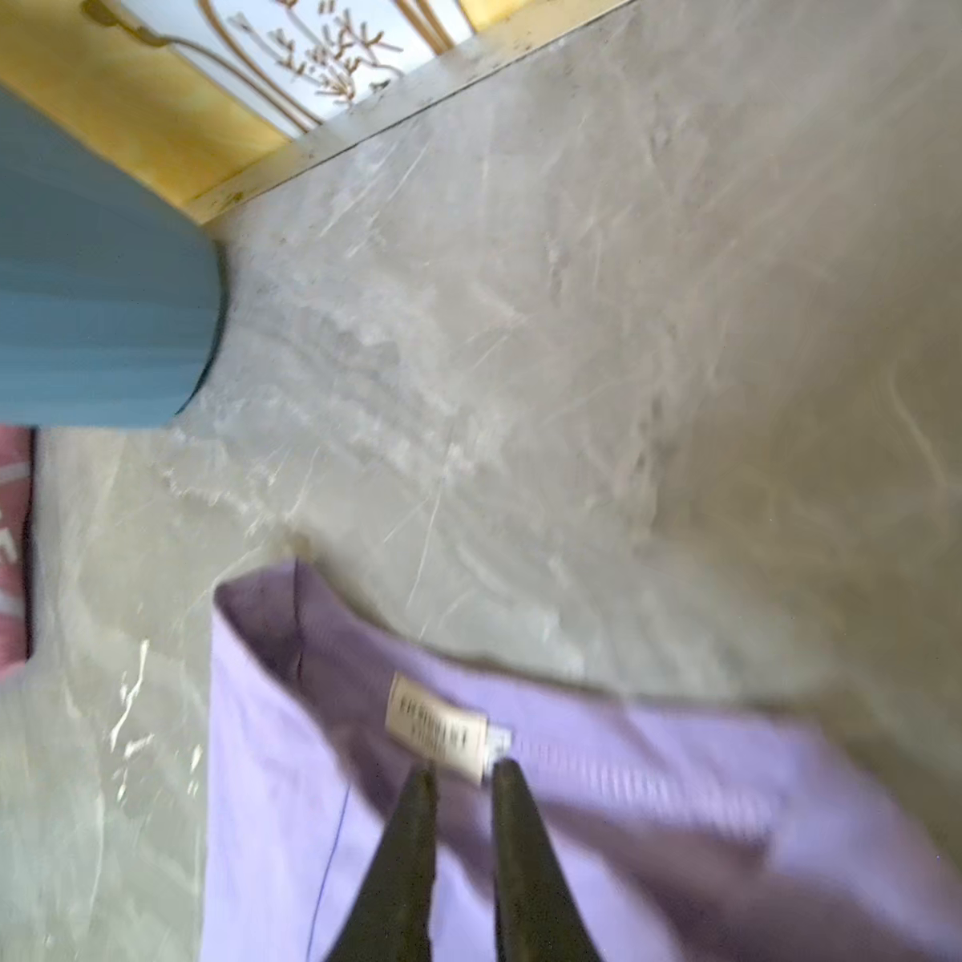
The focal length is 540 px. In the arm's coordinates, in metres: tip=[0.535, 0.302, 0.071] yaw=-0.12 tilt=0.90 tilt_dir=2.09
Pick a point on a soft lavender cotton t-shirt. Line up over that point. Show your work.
Soft lavender cotton t-shirt: pixel (732, 846)
Spot straight below the gripper: (576, 734)
Error right in the image ≈ 0.034 m
Error up in the image ≈ -0.017 m
Image right, in the arm's axes = (cos(yaw), sin(yaw)) = (cos(-0.12), sin(-0.12)) = (0.993, -0.120)
Image up, in the arm's axes = (-sin(yaw), cos(yaw)) = (0.120, 0.993)
Move = error right · image right + error up · image up = 0.034 · (0.993, -0.120) + (-0.017) · (0.120, 0.993) = (0.032, -0.021) m
Goal = tip + move = (0.535, 0.302) + (0.032, -0.021) = (0.567, 0.281) m
Length of the move = √(0.032² + (-0.021)²) = 0.038 m
Lined up before the move (within 0.02 m)? 0.038 ≥ 0.02, so no
